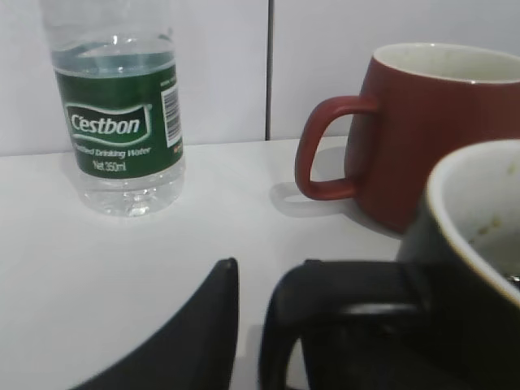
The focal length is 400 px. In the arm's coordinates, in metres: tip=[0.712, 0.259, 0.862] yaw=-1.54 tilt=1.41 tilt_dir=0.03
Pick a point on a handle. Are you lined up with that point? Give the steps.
Handle: pixel (325, 314)
Spot straight below the gripper: (266, 382)
Gap right in the picture ≈ 0.010 m
Gap up in the picture ≈ -0.029 m (as if seen from straight overhead; perspective puts the point's pixel above the landing spot)
Picture right, in the arm's axes = (cos(yaw), sin(yaw)) = (cos(-1.54), sin(-1.54)) = (0.031, -1.000)
Picture up, in the arm's axes = (-sin(yaw), cos(yaw)) = (1.000, 0.031)
Move = gap right × picture right + gap up × picture up = 0.010 × (0.031, -1.000) + (-0.029) × (1.000, 0.031) = (-0.029, -0.011) m
Goal = tip + move = (0.712, 0.259) + (-0.029, -0.011) = (0.683, 0.248) m
Distance to move = √((-0.029)² + (-0.011)²) = 0.031 m
Lined up (within 0.02 m)? 0.031 ≥ 0.02, so no
